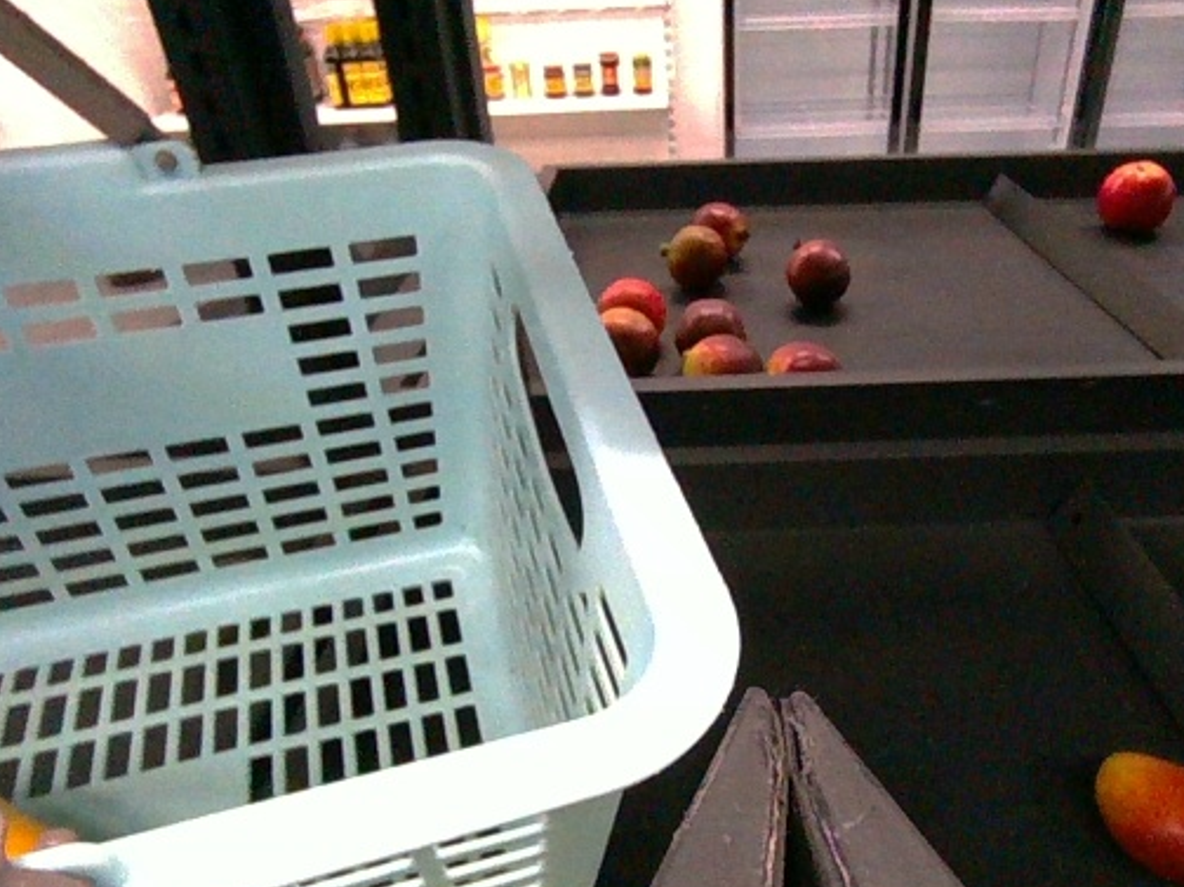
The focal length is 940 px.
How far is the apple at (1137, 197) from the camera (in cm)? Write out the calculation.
True span ≈ 10.3 cm
Opposite edges: (1098, 197), (1175, 197)
Apparent span = 1175 - 1098 = 77 px
Depth = focal length * true span / apparent span = 940 * 10.3 / 77 = 125.7 cm
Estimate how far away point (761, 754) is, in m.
0.086
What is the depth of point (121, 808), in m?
0.369
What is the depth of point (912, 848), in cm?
7.5
